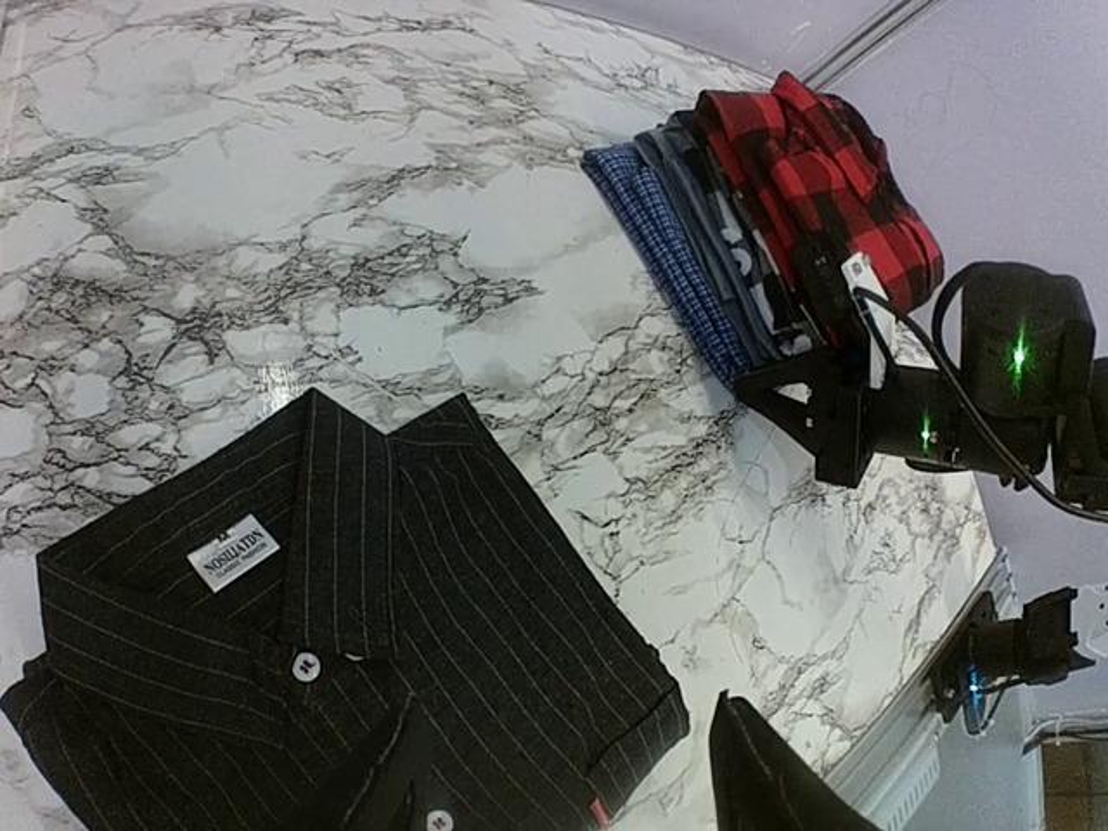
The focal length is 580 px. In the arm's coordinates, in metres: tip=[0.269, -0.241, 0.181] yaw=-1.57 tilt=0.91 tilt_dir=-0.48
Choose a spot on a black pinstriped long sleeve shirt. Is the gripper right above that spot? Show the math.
Black pinstriped long sleeve shirt: at (347, 658)
Spot straight below the gripper: (386, 672)
Error right in the picture ≈ -0.015 m
Error up in the picture ≈ 0.004 m
Picture right, in the arm's axes = (cos(yaw), sin(yaw)) = (cos(-1.57), sin(-1.57)) = (0.001, -1.000)
Picture up, in the arm's axes = (-sin(yaw), cos(yaw)) = (1.000, 0.001)
Move = error right × picture right + error up × picture up = -0.015 × (0.001, -1.000) + 0.004 × (1.000, 0.001) = (0.004, 0.015) m
Goal = tip + move = (0.269, -0.241) + (0.004, 0.015) = (0.273, -0.226) m
Distance to move = √(0.004² + 0.015²) = 0.016 m
Lined up (within 0.02 m)? 0.016 < 0.02, so yes
